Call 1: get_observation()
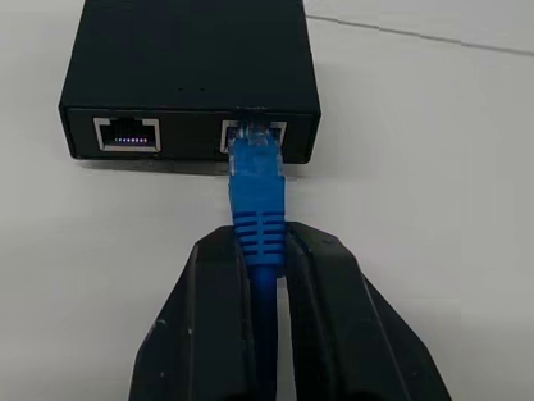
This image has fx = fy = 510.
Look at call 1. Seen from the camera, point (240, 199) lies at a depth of 3.9 inches.
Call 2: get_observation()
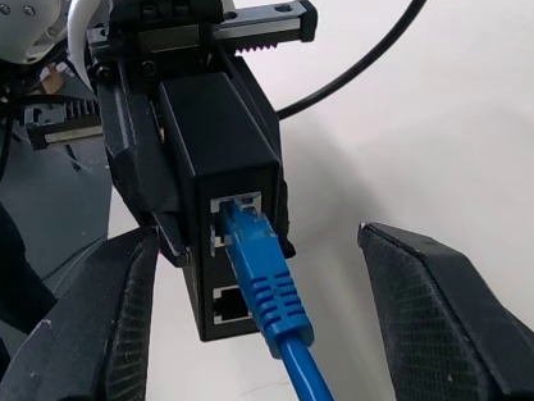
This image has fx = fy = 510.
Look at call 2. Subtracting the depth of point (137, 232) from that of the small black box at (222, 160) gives 1.0 inches.
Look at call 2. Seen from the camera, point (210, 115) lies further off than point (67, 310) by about 2.3 inches.
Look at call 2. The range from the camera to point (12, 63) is 9.8 inches.
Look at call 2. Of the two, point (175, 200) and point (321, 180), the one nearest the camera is point (175, 200).
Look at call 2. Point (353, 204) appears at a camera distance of 11.1 inches.
